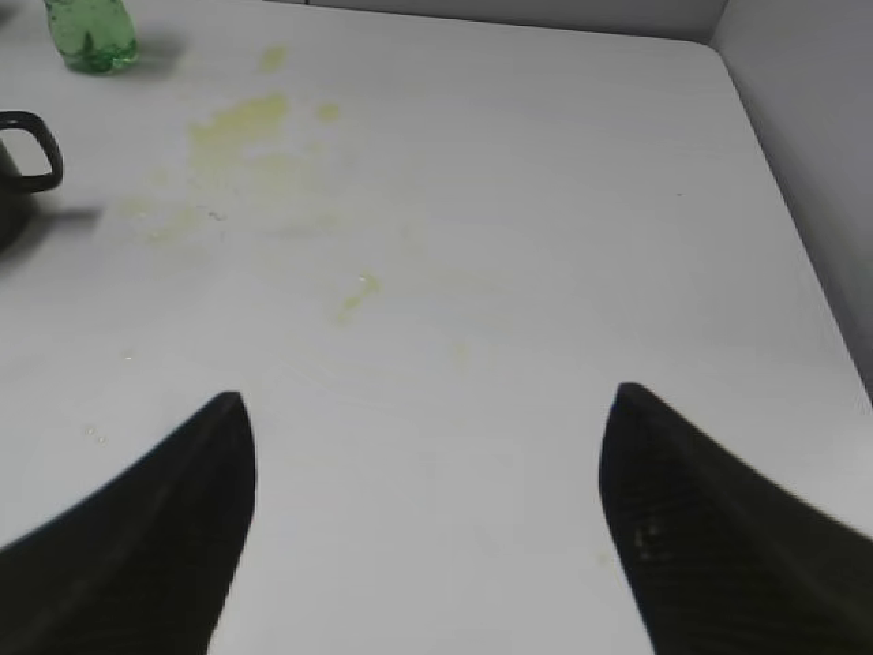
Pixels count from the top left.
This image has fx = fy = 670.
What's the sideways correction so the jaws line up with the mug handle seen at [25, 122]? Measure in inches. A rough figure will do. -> left: 9in
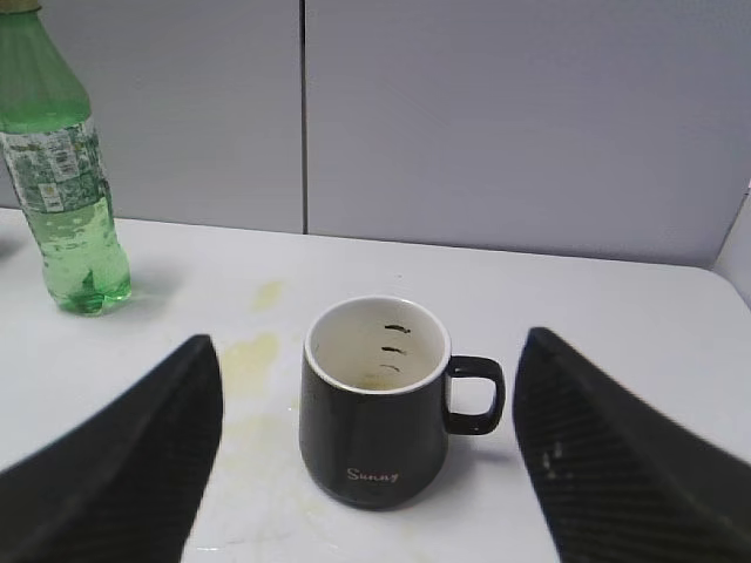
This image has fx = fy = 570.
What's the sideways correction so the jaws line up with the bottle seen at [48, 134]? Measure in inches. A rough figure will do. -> left: 8in
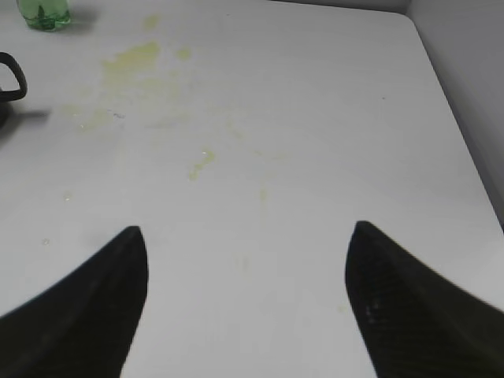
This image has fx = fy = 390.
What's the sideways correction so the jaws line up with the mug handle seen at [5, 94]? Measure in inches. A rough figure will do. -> left: 9in
